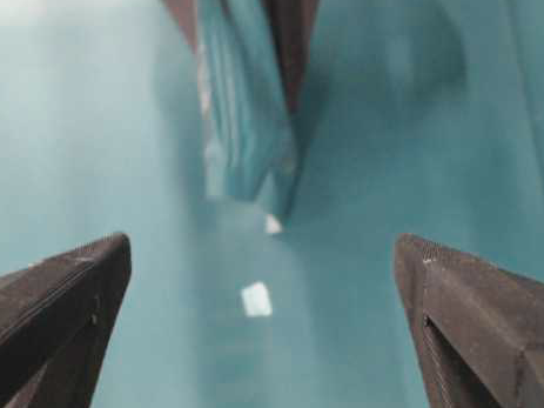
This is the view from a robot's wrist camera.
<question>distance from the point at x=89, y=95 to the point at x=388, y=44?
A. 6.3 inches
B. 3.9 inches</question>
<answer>A</answer>
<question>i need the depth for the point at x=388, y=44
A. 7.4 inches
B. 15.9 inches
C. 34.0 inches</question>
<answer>B</answer>
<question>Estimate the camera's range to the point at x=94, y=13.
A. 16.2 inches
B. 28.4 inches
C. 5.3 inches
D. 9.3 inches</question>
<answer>A</answer>
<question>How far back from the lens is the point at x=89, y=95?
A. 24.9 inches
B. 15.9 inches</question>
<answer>B</answer>
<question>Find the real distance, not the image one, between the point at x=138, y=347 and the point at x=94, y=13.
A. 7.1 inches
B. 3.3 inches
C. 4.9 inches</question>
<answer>A</answer>
